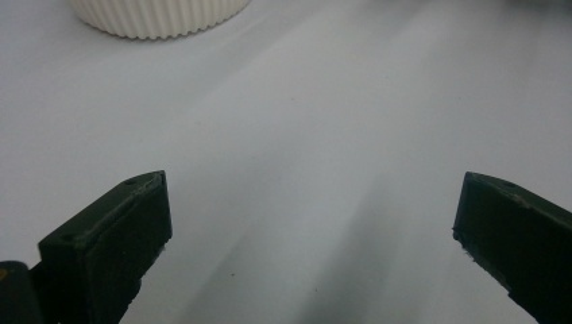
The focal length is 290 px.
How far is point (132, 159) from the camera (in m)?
0.151
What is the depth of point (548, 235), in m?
0.064
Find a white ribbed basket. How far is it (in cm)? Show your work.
Position in the image: (142, 19)
Edges: (82, 19), (225, 19)
Size in pixels = 225 - 82 = 143 px
Actual size ≈ 9.7 cm
Distance = focal length · actual size / size in pixels = 290 · 9.7 / 143 = 19.7 cm
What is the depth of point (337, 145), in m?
0.170
